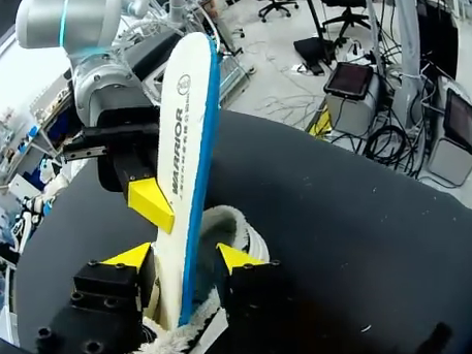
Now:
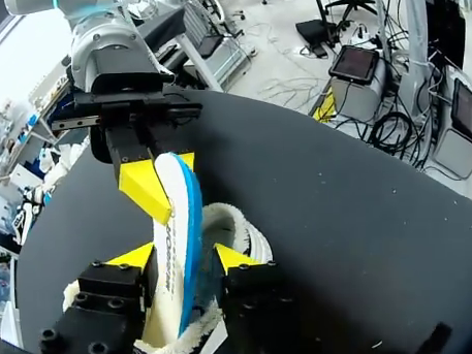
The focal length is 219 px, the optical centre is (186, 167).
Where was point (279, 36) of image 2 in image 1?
[277, 54]
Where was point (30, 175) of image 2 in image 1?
[29, 186]
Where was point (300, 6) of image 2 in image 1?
[297, 24]
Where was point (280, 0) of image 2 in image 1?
[279, 18]
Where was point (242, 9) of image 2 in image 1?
[241, 27]
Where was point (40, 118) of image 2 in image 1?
[41, 129]
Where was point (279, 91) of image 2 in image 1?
[276, 108]
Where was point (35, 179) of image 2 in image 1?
[34, 189]
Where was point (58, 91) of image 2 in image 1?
[59, 104]
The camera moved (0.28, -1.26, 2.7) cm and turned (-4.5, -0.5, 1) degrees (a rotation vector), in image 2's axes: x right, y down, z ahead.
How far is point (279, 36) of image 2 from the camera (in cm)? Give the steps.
Same point in image 1: (277, 54)
Lens distortion: too large to triangulate
Estimated depth ≈ 167.4 cm
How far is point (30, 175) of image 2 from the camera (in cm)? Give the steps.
Same point in image 1: (29, 186)
Lens distortion: too large to triangulate
Estimated depth ≈ 302.5 cm
